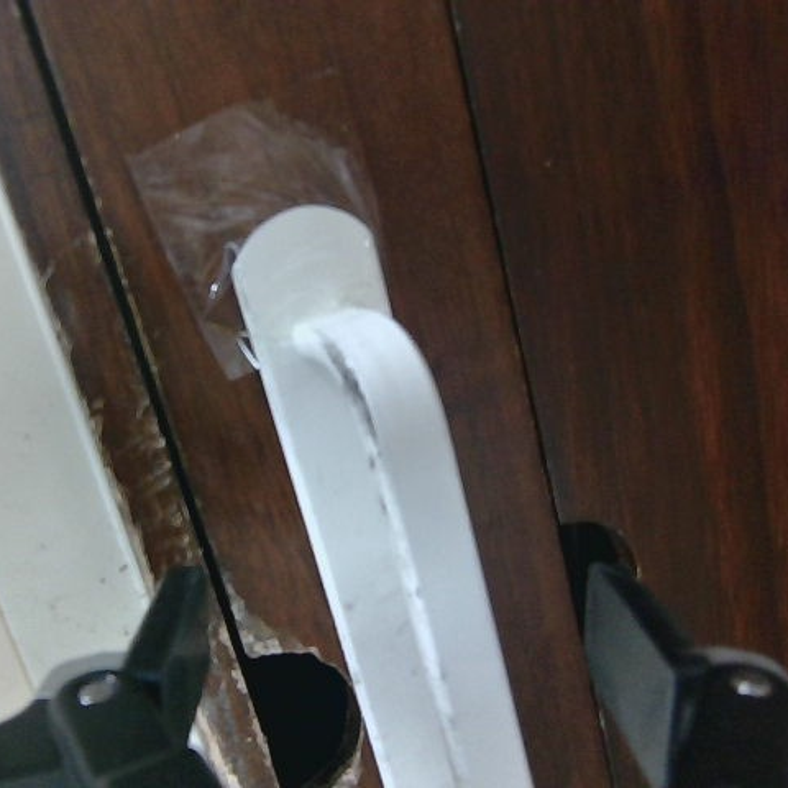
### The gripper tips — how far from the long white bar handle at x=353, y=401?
1.9 in

